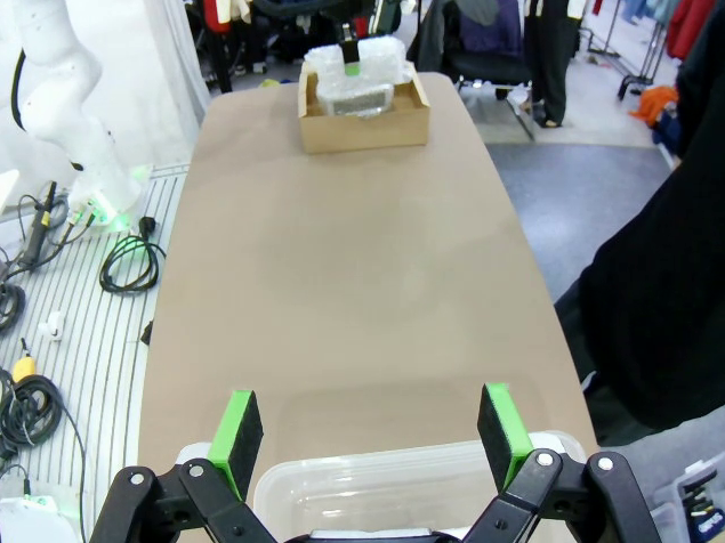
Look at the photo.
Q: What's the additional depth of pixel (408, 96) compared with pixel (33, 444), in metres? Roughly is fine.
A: 0.33 m
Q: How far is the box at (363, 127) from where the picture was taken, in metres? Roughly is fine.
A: 0.74 m
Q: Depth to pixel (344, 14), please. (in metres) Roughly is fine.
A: 0.55 m
